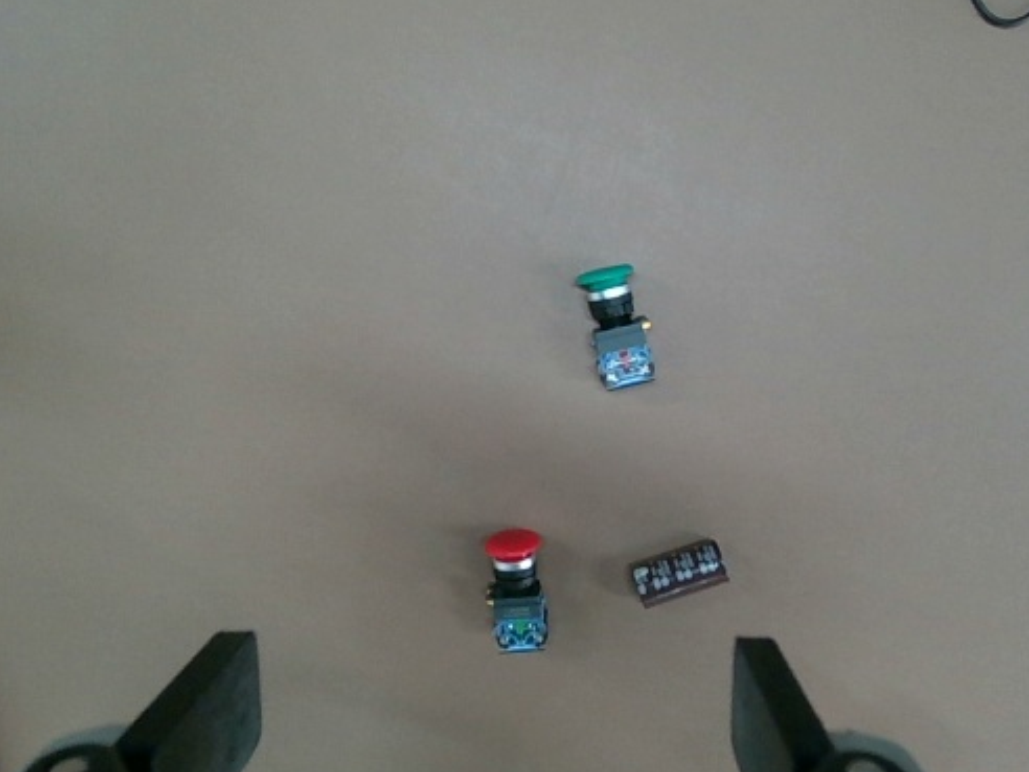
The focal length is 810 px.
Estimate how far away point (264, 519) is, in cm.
57.3
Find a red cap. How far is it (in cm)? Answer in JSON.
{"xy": [517, 542], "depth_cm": 54.8}
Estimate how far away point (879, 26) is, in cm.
53.2
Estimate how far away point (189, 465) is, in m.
0.570
